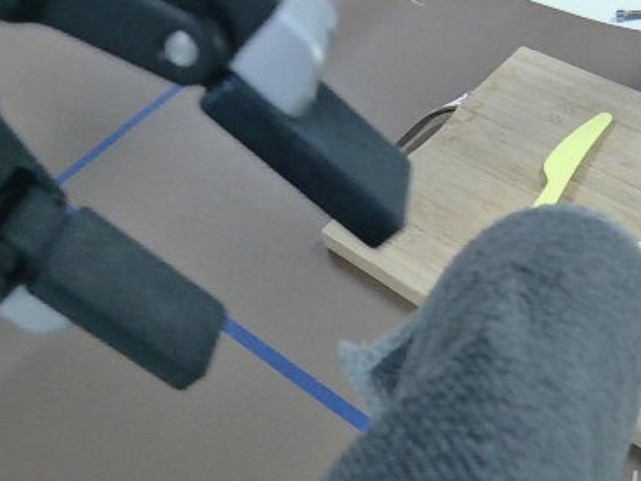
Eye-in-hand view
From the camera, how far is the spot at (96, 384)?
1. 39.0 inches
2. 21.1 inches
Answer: 2.
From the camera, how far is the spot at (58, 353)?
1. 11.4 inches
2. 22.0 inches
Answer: 2.
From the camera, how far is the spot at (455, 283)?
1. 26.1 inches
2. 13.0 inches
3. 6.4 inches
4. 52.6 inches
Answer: 3.
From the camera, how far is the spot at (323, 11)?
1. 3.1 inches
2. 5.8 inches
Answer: 2.
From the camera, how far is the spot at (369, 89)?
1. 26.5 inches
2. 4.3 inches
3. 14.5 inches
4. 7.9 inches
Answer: 1.
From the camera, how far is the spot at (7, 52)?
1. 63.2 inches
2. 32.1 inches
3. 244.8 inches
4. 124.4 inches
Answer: 2.
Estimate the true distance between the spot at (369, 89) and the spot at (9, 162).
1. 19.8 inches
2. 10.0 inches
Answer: 1.
